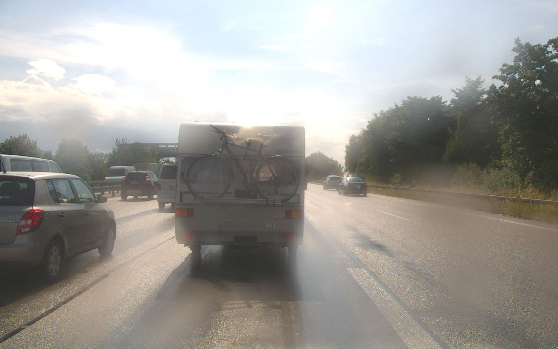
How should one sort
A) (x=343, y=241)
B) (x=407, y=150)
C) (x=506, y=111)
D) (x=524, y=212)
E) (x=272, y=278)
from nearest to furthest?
(x=272, y=278)
(x=343, y=241)
(x=524, y=212)
(x=506, y=111)
(x=407, y=150)

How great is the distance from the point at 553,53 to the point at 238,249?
23624mm

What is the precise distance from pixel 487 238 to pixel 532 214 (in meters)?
8.38

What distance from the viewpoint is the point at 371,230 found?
14.5 m

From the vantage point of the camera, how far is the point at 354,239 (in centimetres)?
1205

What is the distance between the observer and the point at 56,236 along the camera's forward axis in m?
6.96

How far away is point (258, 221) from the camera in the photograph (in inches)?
317

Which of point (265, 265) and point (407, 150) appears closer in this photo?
point (265, 265)

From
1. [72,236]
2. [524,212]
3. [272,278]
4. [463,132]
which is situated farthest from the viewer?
[463,132]

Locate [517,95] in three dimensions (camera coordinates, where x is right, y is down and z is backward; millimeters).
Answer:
(13205, -4202, -27404)

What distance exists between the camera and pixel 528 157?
26.8 metres

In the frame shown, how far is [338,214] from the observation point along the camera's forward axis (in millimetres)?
20464

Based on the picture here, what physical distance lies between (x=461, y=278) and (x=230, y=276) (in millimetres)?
3559

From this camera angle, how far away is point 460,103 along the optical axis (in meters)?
43.2

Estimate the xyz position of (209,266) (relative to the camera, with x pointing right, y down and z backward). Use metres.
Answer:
(-1.14, 1.42, -8.17)

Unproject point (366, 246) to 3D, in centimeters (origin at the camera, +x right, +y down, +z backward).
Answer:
(193, 151, -1096)

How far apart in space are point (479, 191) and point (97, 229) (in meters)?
25.3

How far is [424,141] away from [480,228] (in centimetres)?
3303

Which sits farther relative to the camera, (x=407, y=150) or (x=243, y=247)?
(x=407, y=150)

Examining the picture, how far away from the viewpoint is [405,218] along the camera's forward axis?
18.9 meters

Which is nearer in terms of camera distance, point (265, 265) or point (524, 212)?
point (265, 265)

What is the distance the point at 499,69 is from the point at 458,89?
660 inches

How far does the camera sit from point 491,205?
23.4 m
